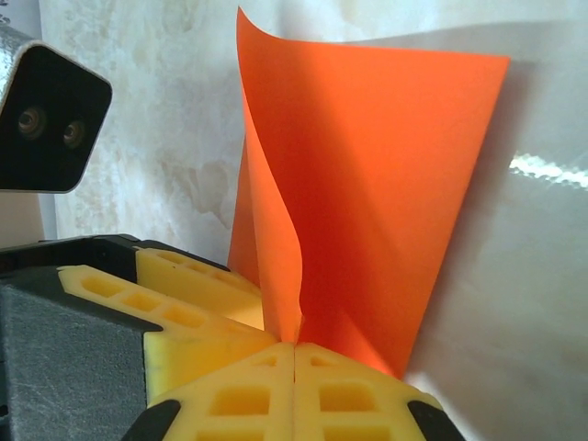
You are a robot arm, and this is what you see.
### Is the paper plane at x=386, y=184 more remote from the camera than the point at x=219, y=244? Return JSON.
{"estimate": false}

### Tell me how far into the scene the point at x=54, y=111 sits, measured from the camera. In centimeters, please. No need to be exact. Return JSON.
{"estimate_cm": 10}

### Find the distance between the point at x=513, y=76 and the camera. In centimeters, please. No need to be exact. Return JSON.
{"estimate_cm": 7}

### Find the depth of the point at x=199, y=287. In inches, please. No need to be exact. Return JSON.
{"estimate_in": 5}

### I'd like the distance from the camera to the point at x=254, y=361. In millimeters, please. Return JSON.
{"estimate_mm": 79}

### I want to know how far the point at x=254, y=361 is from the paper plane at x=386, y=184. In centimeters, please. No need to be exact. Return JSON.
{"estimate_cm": 5}

